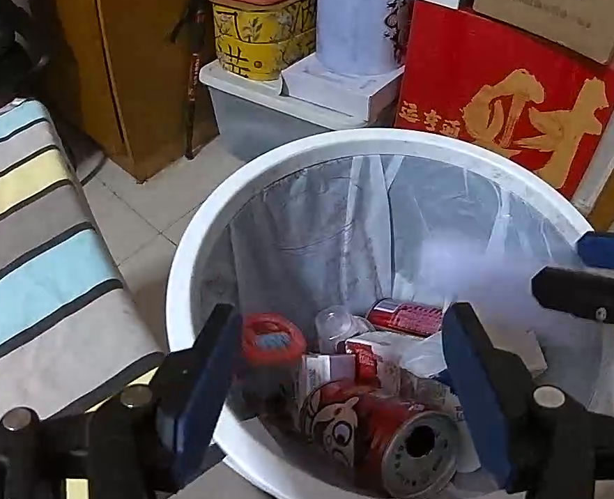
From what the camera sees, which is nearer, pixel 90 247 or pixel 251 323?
pixel 90 247

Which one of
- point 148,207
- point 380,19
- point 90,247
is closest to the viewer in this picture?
point 90,247

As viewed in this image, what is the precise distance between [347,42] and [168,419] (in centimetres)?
81.2

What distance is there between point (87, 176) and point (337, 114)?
686mm

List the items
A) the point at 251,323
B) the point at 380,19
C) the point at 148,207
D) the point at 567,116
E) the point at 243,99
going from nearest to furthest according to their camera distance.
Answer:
the point at 251,323, the point at 567,116, the point at 380,19, the point at 243,99, the point at 148,207

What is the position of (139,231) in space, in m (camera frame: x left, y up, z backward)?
(0.378, 0.035, -0.918)

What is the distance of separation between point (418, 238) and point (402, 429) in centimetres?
18.0

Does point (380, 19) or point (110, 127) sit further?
point (110, 127)

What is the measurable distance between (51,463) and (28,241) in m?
0.20

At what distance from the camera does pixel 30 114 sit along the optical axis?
31.2cm

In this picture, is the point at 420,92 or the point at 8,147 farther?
the point at 420,92

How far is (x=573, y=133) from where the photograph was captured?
61.6 centimetres

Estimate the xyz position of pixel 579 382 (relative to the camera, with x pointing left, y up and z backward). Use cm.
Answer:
(-13.5, -7.2, -17.8)

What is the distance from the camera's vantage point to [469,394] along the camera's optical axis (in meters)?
0.09

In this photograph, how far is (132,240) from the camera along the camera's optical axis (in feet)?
2.96

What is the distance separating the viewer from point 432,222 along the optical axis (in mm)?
310

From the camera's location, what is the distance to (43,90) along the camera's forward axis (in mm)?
936

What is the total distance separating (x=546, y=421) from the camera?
6.8cm

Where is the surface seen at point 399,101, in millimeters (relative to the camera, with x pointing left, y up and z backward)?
(-182, 292, -799)

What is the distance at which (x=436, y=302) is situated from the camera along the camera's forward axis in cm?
35.7

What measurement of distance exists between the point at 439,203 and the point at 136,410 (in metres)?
0.27

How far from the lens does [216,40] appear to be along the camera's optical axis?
86.4 cm

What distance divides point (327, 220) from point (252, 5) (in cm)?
64.7
